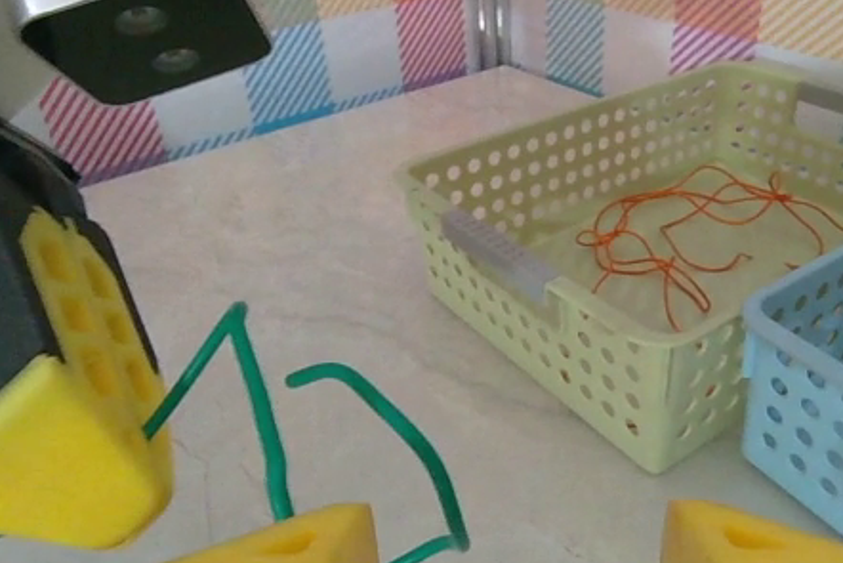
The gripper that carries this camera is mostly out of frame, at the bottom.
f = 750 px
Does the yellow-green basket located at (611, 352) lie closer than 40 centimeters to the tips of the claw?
yes
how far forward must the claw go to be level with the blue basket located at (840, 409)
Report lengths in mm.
146 millimeters
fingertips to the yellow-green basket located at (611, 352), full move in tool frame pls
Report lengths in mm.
right 41 millimeters / down 99 millimeters / forward 193 millimeters
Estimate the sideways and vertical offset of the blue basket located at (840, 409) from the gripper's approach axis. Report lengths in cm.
right 11.6 centimeters / down 9.2 centimeters
